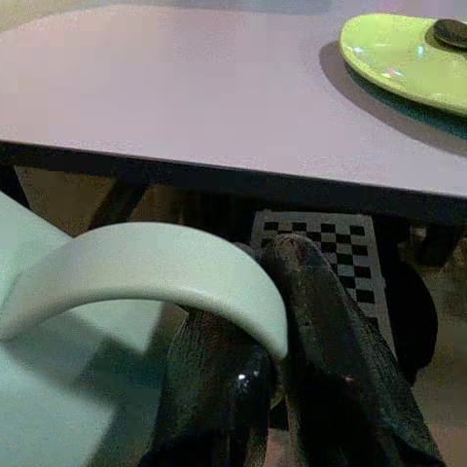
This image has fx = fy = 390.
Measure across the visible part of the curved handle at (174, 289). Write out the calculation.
Actual size ≈ 5.0 cm
Edge pixels: (19, 276), (281, 298)
Size in pixels = √((281 − 19)² + (298 − 276)²) = 263 px
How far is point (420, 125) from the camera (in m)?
0.246
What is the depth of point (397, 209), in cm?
20.7
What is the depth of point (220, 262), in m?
0.064
